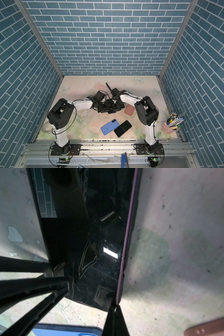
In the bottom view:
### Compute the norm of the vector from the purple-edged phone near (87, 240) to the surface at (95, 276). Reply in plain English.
Straight-line distance, the purple-edged phone near (87, 240) to the surface at (95, 276): 3.4 cm.

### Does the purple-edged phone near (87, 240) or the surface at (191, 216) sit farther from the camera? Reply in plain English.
Of the purple-edged phone near (87, 240) and the surface at (191, 216), the one sitting further away is the purple-edged phone near (87, 240).

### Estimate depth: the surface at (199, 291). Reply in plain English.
Along the camera's viewing axis, the surface at (199, 291) is 7.8 cm out.

